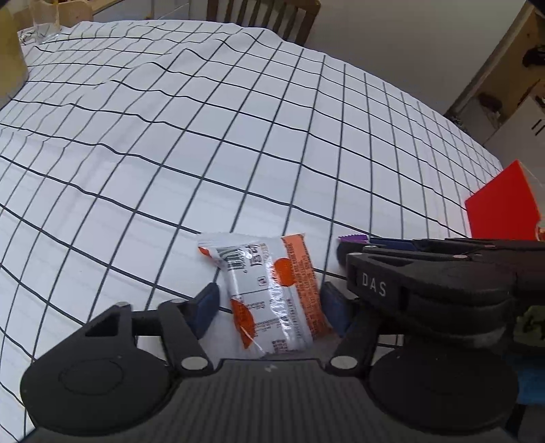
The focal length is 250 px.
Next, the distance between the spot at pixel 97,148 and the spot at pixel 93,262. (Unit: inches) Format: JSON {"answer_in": 4}
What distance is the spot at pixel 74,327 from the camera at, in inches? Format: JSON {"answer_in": 5}
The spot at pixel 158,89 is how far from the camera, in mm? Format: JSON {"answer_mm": 240}
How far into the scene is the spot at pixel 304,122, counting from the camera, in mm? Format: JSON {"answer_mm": 261}
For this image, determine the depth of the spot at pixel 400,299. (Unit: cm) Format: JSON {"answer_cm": 8}
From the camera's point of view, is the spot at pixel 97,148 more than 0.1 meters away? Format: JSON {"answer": true}
